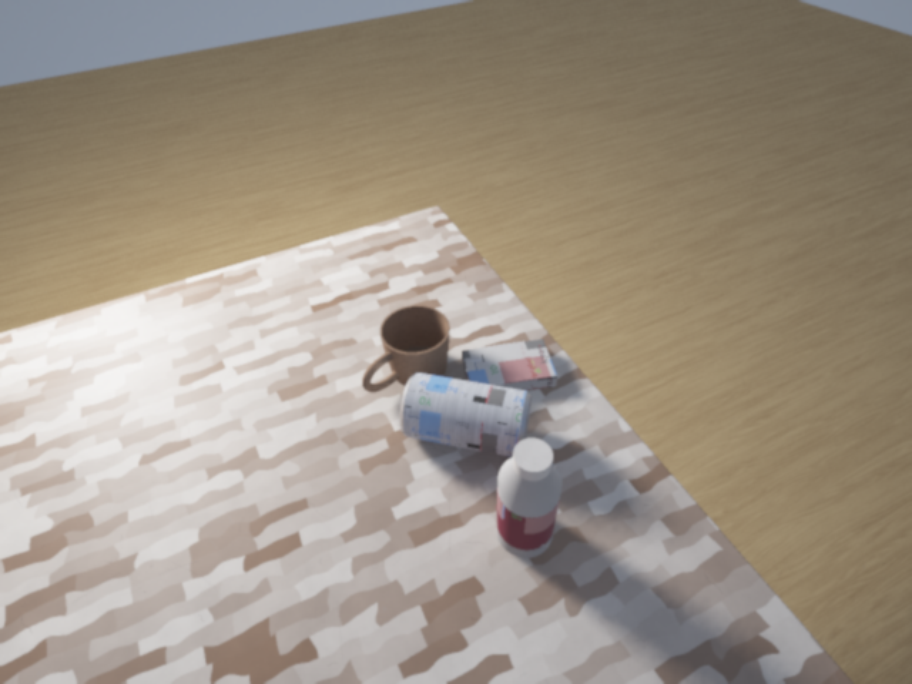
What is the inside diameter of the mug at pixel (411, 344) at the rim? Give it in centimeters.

about 7 centimetres

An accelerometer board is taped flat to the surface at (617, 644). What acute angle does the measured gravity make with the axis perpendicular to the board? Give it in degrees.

about 0°

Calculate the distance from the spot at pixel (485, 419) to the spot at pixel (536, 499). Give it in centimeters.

about 12 centimetres

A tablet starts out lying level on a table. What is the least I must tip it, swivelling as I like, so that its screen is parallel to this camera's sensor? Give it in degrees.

about 44°

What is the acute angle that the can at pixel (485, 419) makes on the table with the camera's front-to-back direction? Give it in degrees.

about 74°

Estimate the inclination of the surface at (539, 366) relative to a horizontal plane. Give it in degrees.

about 0°

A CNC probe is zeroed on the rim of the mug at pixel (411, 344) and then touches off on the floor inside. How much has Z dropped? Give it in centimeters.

about 6 centimetres

